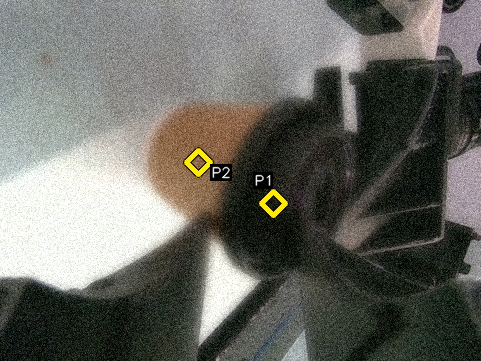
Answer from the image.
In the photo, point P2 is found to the left of the gripper.
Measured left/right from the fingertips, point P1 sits 8 millimetres to the right.
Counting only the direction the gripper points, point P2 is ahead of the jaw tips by 15 millimetres.
